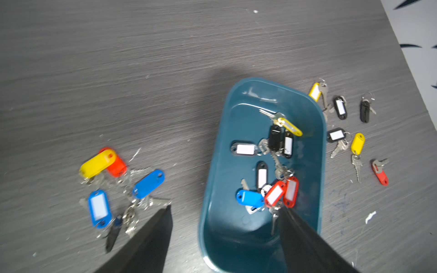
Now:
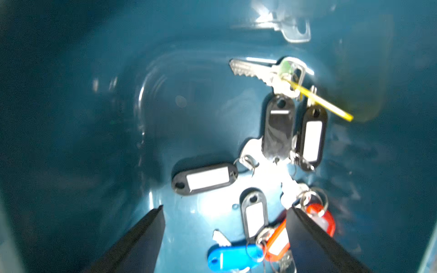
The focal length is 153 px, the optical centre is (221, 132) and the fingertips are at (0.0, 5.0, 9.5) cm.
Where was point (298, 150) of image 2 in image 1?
[282, 147]
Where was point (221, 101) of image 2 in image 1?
[254, 121]
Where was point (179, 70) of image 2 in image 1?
[243, 107]
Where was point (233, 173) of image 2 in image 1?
[255, 151]
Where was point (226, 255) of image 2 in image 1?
[246, 195]
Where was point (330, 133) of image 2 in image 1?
[295, 144]
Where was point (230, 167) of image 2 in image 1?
[254, 147]
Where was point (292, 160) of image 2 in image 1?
[280, 152]
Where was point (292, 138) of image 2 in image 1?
[280, 142]
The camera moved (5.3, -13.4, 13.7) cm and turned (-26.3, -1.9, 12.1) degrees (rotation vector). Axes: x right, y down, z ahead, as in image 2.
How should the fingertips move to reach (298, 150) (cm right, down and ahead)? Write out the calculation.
In image 1: (282, 147)
Lens distortion: small
Without the rotation = (282, 147) rotated by (26.3, 1.9, -12.1) degrees = (288, 59)
Shift in y = 59 - 150 = -91 px
Pixels from centre = 59 - 132 = -73 px
Depth = (focal length * move down - pixels from centre * move ahead) / shift = (153 * (-13.4) - (-73) * 13.7) / (-91) = (-2050.2 - (-1000.1)) / (-91) = -1050.1 / (-91) = 11.5 cm
Right of the camera = (x - centre x) * depth / focal length = (298 - 221) * 11.5 / 153 = 5.8 cm
Down from the camera = (y - centre y) * depth / focal length = (150 - 132) * 11.5 / 153 = 1.4 cm
Offset = (right, down, depth) - fingertips = (5.8, 1.4, 11.5) - (0.0, 5.0, 9.5) = (5.8, -3.6, 2.0) cm
If I closed now, would that point be between the fingertips? no
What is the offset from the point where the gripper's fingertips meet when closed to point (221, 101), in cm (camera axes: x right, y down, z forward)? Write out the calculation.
In image 1: (254, 121)
Lens distortion: small
Without the rotation = (254, 121) rotated by (26.3, 1.9, -12.1) degrees = (253, 33)
Shift in y = 33 - 101 = -68 px
Pixels from centre = 33 - 132 = -99 px
Depth = (focal length * move down - pixels from centre * move ahead) / shift = (153 * (-13.4) - (-99) * 13.7) / (-68) = (-2050.2 - (-1356.3)) / (-68) = -693.9 / (-68) = 10.2 cm
Right of the camera = (x - centre x) * depth / focal length = (221 - 221) * 10.2 / 153 = 0.0 cm
Down from the camera = (y - centre y) * depth / focal length = (101 - 132) * 10.2 / 153 = -2.1 cm
Offset = (right, down, depth) - fingertips = (0.0, -2.1, 10.2) - (0.0, 5.0, 9.5) = (0.0, -7.1, 0.7) cm
If I closed now, would that point be between the fingertips? no
